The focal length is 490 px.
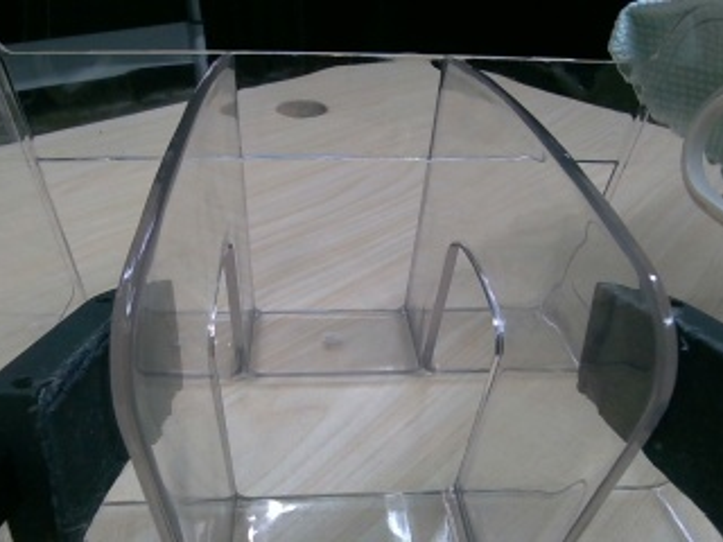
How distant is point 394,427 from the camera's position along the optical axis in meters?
0.20

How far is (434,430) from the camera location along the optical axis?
0.665 feet

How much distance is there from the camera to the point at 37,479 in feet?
0.15

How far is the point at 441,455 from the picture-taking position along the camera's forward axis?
19.4 centimetres

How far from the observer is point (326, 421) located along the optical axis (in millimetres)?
202

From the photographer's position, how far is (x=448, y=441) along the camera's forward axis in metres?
0.20

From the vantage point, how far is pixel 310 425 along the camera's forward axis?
0.20 m

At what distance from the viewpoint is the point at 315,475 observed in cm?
18.4
